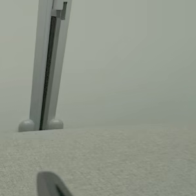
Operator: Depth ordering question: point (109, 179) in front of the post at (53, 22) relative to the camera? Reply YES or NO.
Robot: YES.
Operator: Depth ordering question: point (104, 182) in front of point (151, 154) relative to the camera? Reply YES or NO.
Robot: YES.
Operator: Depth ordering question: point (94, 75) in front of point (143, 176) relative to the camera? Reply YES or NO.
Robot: NO.
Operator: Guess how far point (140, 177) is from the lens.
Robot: 36.4cm.
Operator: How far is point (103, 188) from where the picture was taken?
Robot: 32.9cm.
